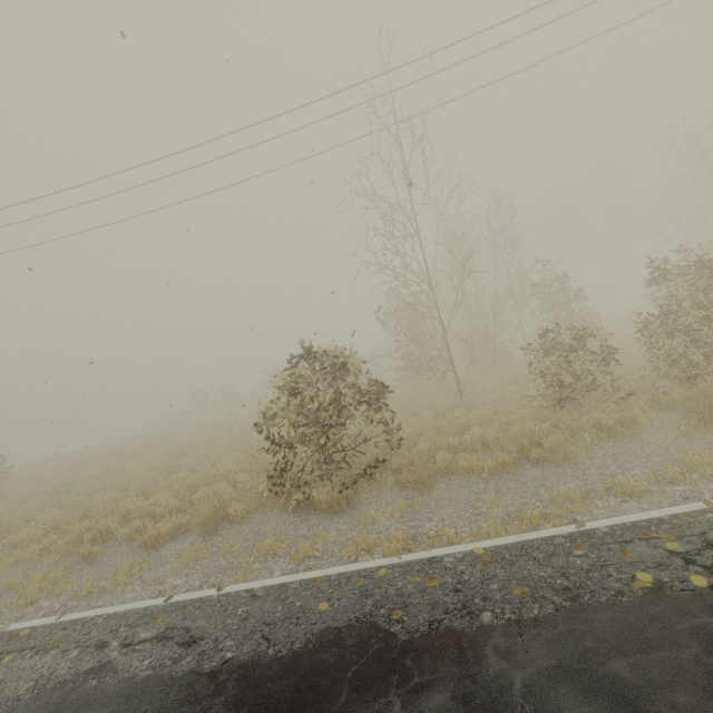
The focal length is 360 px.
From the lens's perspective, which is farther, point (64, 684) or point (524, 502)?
point (524, 502)

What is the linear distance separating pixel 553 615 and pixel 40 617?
23.8ft

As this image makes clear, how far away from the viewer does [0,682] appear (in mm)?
4062

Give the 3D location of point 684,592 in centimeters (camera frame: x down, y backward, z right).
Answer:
(203, -307, 282)

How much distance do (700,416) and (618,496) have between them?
315 centimetres

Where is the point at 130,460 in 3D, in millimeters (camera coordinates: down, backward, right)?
(4712, -16125, -10204)

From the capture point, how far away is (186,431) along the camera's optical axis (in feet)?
67.3

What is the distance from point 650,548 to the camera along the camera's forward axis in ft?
12.1

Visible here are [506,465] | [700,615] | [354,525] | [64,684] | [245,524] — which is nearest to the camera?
[700,615]

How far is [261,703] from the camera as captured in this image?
299cm

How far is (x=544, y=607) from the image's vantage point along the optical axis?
10.7 feet

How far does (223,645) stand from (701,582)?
460 cm

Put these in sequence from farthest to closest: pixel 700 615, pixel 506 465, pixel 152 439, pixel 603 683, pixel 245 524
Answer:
pixel 152 439
pixel 245 524
pixel 506 465
pixel 700 615
pixel 603 683

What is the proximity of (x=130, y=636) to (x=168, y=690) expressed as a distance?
1.37 metres

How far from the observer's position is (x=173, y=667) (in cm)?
364

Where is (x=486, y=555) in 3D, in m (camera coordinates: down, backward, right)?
(2.35, -4.21, 1.53)

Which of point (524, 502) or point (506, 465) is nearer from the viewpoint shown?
point (524, 502)

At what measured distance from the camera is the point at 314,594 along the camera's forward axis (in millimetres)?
4281

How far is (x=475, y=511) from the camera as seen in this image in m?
5.55

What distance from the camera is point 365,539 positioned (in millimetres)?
5293

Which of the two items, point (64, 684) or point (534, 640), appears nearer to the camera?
point (534, 640)

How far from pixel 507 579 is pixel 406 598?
3.55 feet
